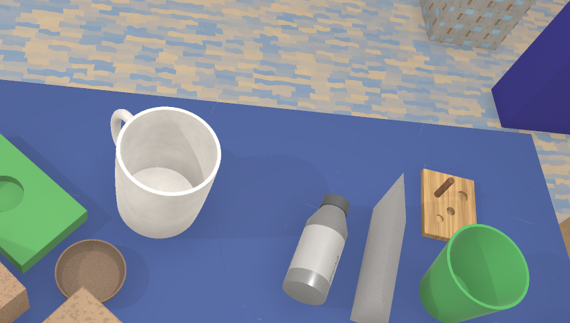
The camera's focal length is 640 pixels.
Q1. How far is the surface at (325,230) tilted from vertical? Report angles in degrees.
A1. 79 deg

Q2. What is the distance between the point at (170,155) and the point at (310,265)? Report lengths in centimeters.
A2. 18.4 cm

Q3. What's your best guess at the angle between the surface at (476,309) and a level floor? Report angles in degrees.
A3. 82 deg

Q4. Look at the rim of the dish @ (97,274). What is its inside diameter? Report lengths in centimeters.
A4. 6.0 cm

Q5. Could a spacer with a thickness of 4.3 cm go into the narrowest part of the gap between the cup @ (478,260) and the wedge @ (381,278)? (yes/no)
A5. no

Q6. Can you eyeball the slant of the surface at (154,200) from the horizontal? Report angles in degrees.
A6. 89 deg

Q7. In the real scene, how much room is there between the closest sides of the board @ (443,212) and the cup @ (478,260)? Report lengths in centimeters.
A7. 3.3 cm

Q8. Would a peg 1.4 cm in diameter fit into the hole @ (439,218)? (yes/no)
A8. no

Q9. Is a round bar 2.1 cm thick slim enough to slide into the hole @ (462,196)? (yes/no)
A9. no

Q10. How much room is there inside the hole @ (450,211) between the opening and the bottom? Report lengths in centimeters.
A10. 0.8 cm

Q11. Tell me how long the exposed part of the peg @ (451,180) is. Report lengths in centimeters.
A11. 3.5 cm

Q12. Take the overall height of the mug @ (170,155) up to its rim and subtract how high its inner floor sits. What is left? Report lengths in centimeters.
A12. 10.1 cm

